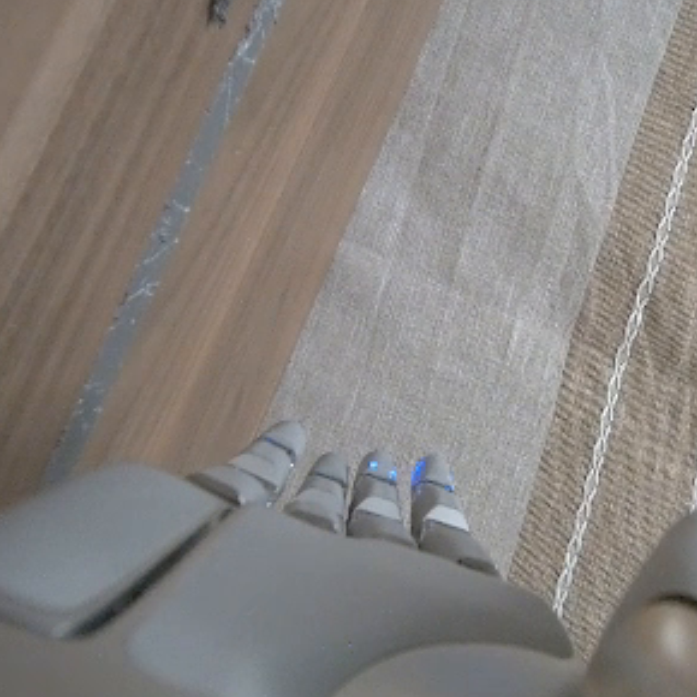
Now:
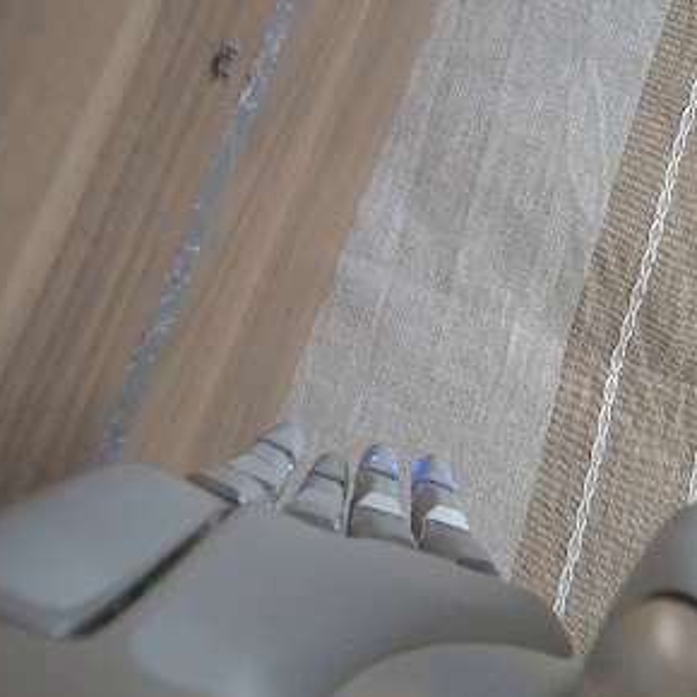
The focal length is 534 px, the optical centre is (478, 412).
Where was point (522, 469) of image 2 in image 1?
[522, 468]
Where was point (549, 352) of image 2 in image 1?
[552, 349]
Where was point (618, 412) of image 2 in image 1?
[622, 412]
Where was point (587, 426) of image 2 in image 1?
[589, 426]
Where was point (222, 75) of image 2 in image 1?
[218, 19]
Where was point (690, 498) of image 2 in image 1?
[693, 503]
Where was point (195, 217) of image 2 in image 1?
[186, 173]
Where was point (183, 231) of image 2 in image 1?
[172, 187]
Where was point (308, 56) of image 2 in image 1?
[313, 19]
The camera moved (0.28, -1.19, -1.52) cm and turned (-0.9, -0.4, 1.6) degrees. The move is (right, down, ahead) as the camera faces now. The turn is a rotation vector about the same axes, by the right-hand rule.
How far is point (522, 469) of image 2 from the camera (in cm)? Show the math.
Match in image 1: (522, 468)
Lens distortion: small
Corrected for the turn = (522, 468) rotated by (0.9, 0.4, -1.6) degrees = (527, 458)
Disparity in y = 458 - 469 = -11 px
Pixels from centre = 458 - 412 = 46 px
Depth = (focal length * move down - pixels from centre * move ahead) / disparity = (534 * (-1.19) - 46 * (-1.52)) / (-11) = (-635.46 - (-69.92)) / (-11) = -565.54 / (-11) = 51.4 cm
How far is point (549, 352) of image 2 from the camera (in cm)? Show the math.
Match in image 1: (552, 349)
Lens distortion: small
Corrected for the turn = (552, 349) rotated by (0.9, 0.4, -1.6) degrees = (554, 338)
Disparity in y = 338 - 352 = -14 px
Pixels from centre = 338 - 412 = -74 px
Depth = (focal length * move down - pixels from centre * move ahead) / disparity = (534 * (-1.19) - (-74) * (-1.52)) / (-14) = (-635.46 - 112.48) / (-14) = -747.94 / (-14) = 53.4 cm
